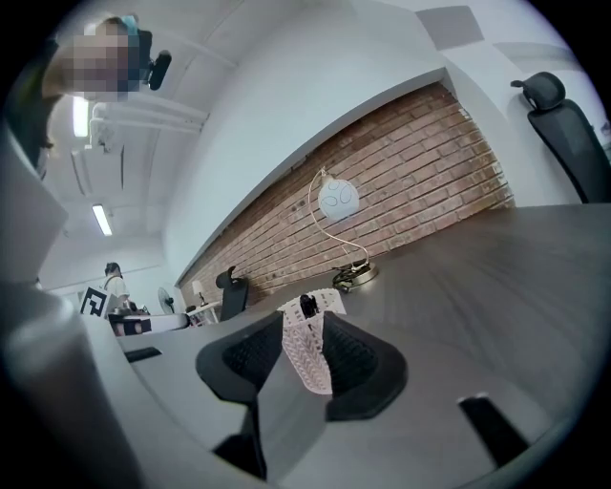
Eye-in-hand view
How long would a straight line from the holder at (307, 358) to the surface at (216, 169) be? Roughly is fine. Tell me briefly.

About 1.54 m, straight-line.

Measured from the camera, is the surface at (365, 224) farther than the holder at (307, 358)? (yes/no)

yes

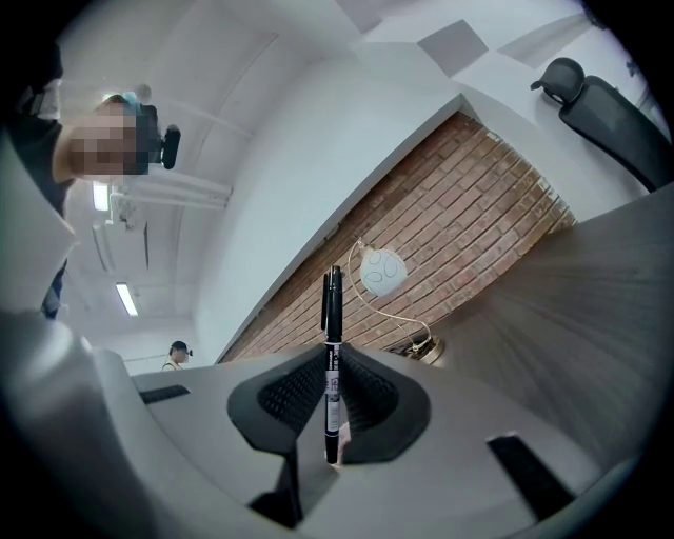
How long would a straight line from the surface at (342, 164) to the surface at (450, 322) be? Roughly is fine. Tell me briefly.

About 0.85 m, straight-line.

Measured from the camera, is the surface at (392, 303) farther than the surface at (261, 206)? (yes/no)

no

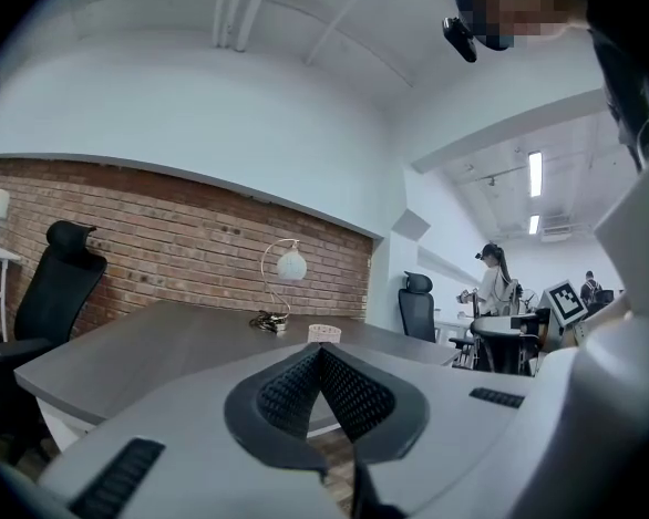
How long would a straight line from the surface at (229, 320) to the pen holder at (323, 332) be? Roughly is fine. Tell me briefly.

About 0.50 m, straight-line.

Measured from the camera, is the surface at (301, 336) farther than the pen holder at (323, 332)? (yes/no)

yes

